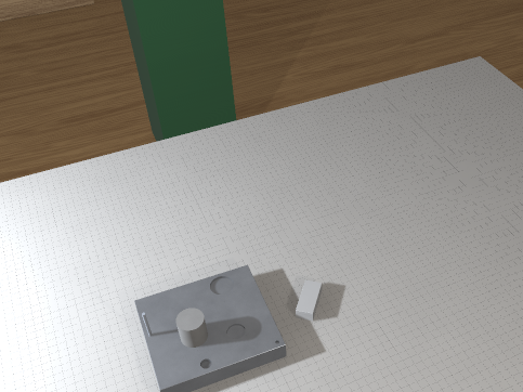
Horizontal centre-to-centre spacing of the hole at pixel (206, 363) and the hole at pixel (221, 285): 13.0cm
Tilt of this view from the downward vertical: 48 degrees
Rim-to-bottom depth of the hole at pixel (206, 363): 0.6cm
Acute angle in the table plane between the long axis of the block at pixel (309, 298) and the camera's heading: 20 degrees
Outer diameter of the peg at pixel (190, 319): 3.6cm
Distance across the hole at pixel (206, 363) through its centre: 1.5cm
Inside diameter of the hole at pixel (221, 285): 3.4cm
